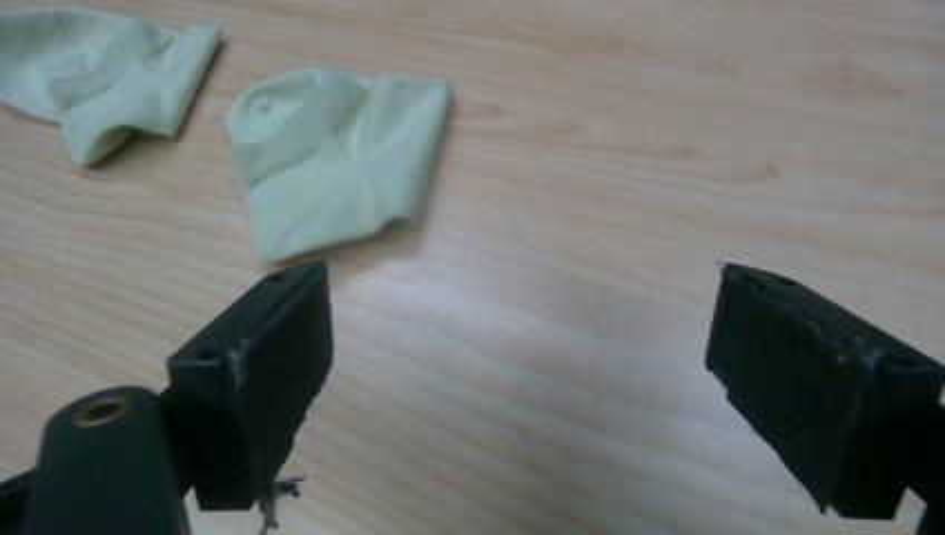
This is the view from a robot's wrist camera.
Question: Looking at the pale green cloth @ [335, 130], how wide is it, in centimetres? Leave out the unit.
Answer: 9.0

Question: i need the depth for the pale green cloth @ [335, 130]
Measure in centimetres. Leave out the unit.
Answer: 21.9

